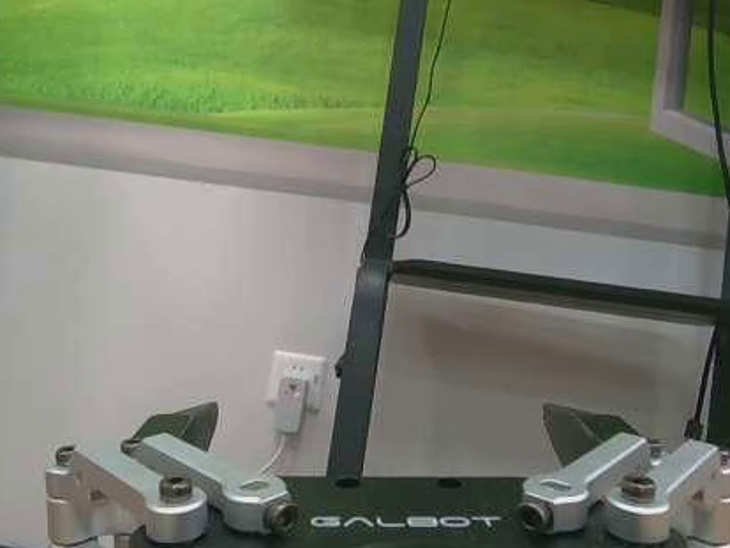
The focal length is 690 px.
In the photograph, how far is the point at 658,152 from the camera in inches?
44.52

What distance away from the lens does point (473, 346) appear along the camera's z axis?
1.117 m

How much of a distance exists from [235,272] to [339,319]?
0.610ft

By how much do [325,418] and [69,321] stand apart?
0.447 m

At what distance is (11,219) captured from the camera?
3.698 feet

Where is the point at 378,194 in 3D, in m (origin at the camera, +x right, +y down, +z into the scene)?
(0.018, -0.115, 1.003)

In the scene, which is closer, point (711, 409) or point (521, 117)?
point (711, 409)

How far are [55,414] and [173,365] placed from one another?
0.210 m

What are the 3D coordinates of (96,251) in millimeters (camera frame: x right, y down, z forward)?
(-443, -38, 1125)

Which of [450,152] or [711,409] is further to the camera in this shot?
[450,152]

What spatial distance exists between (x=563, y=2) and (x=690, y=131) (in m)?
0.297

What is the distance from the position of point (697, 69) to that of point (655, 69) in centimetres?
7.0

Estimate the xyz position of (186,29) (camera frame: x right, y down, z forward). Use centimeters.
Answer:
(-30.0, -41.1, 114.1)

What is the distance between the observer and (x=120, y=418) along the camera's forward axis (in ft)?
3.648

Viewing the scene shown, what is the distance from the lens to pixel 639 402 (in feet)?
3.653

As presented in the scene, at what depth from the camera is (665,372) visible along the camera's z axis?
3.660ft

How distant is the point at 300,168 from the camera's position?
113.0 centimetres

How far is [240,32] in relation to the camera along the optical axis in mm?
1141

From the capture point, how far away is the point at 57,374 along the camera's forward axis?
111.6 centimetres

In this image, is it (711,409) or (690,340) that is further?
(690,340)

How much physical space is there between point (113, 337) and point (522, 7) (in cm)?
86.5
